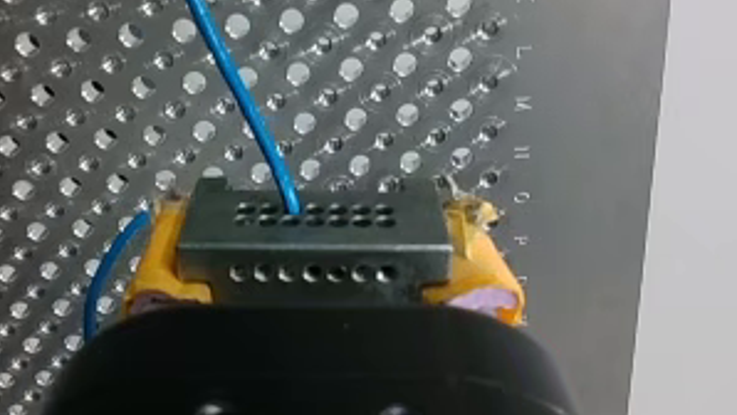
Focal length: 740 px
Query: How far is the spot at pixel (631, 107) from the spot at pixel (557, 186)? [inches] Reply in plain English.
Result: Straight-line distance, the spot at pixel (631, 107) to the spot at pixel (557, 186): 1.7 inches.
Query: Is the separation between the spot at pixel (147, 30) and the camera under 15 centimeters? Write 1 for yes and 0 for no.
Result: 0
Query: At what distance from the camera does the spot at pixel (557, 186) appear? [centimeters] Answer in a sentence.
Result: The range from the camera to the spot at pixel (557, 186) is 32.9 centimeters.
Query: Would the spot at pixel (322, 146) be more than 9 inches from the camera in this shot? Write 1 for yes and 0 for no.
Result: 1
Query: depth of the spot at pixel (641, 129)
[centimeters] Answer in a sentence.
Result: From the lens, the spot at pixel (641, 129) is about 31.6 centimeters away.
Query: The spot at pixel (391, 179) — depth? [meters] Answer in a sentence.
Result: The spot at pixel (391, 179) lies at roughly 0.329 meters from the camera.
